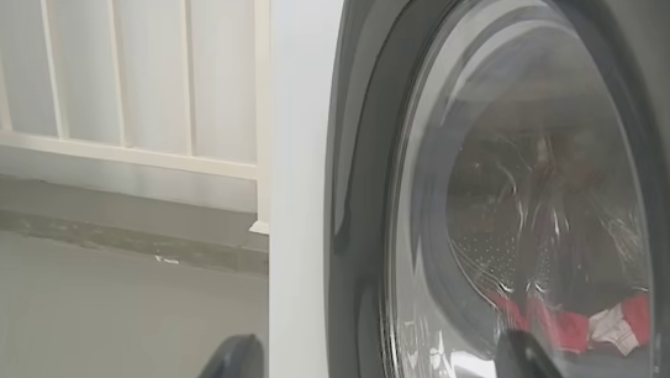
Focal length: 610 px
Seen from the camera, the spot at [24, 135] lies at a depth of 1.658 metres.
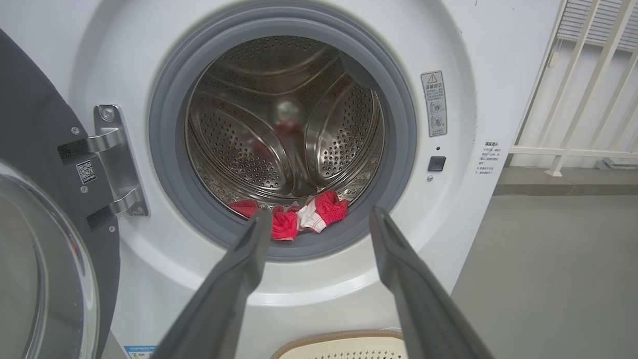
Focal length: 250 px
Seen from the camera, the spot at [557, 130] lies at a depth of 1.363 metres.
